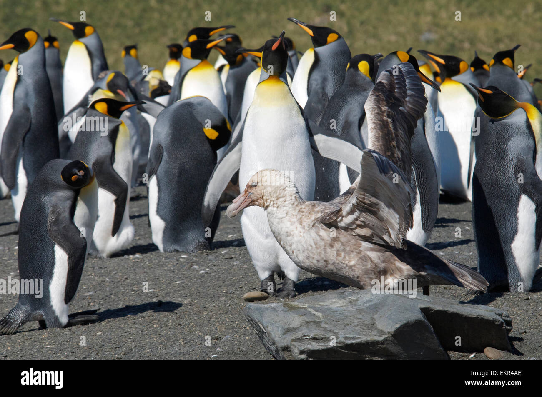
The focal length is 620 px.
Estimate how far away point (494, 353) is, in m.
3.016
